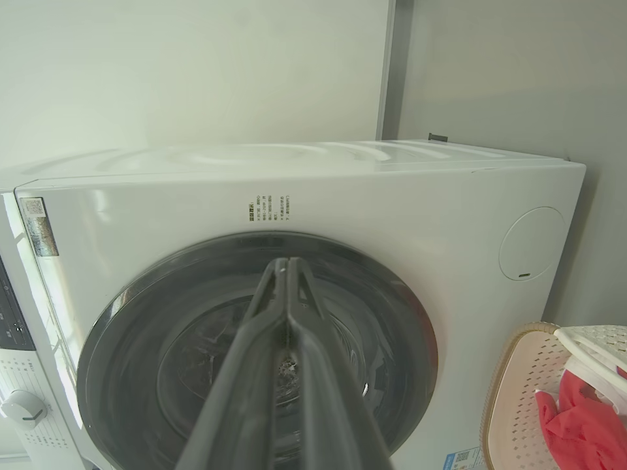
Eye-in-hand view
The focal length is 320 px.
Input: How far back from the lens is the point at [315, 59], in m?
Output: 0.920 meters
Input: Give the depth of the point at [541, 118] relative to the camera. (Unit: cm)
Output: 56.5 centimeters
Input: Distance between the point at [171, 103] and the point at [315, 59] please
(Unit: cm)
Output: 41.0 centimeters
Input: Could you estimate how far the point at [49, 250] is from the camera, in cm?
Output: 37.1 centimeters
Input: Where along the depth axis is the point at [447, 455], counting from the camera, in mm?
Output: 588 millimeters
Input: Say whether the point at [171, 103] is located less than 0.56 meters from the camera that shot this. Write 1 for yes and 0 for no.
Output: 0
